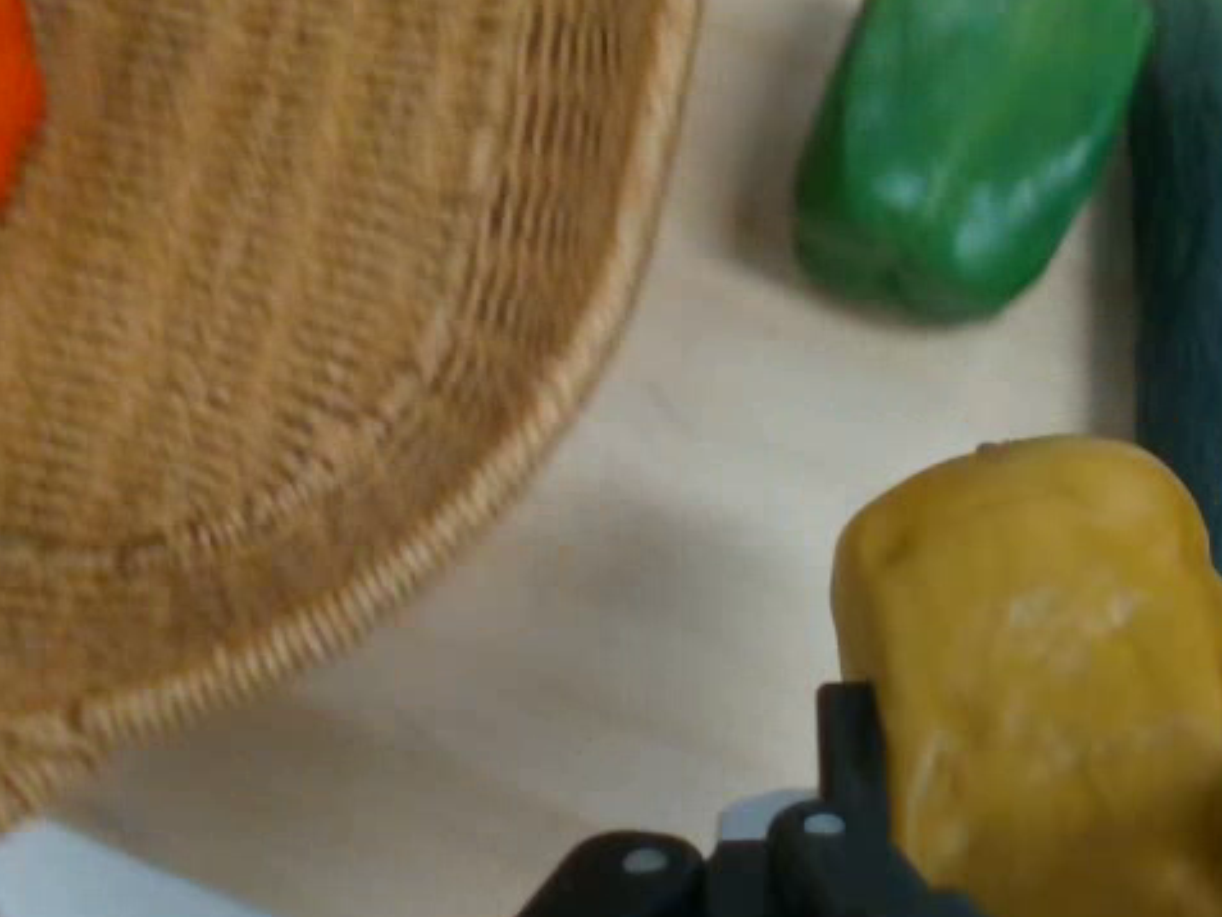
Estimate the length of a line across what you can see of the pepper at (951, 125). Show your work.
Actual span ≈ 5.9 cm
Opposite edges: (831, 83), (1094, 176)
Span in the image = sqrt((1094 - 831)^2 + (176 - 83)^2) = 279 px
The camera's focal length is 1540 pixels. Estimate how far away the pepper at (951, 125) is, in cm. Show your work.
Distance from the camera = focal length * actual span / span in the image = 1540 * 5.9 / 279 = 32.6 cm
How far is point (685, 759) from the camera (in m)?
0.350
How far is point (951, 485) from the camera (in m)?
0.204
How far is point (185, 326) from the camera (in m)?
0.355
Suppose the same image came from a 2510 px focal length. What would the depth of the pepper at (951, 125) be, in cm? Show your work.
Distance from the camera = focal length * actual span / span in the image = 2510 * 5.9 / 279 = 53.1 cm
